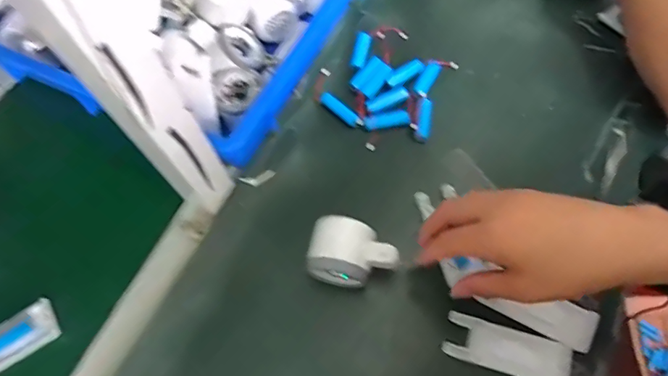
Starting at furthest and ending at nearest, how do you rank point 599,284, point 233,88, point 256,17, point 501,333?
point 256,17 > point 233,88 > point 501,333 > point 599,284

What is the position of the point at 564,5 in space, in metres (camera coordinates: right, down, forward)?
(0.302, -0.238, 0.617)

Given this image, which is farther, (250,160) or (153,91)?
(250,160)

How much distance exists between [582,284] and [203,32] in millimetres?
455

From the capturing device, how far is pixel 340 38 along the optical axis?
0.59m

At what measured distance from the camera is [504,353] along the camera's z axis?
43.1 cm

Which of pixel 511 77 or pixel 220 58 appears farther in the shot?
pixel 511 77

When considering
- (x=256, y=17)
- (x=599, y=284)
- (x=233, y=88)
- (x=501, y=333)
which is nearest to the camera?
(x=599, y=284)

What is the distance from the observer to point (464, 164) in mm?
528

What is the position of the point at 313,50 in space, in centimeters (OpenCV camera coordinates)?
(-2.5, -16.8, 57.8)

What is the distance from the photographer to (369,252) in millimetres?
436

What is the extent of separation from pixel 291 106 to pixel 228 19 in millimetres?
132

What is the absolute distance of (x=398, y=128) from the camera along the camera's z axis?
538mm

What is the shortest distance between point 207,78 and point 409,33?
0.866 ft

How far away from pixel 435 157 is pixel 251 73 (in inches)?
8.89

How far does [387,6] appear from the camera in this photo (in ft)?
2.03

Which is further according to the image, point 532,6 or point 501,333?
point 532,6

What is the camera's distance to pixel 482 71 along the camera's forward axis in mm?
578

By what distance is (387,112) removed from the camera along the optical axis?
54.1cm

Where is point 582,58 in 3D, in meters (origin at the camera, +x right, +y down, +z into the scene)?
(0.313, -0.163, 0.594)

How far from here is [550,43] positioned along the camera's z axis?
1.985ft

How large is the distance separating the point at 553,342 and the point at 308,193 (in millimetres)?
284

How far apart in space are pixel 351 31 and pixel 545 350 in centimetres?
42.2
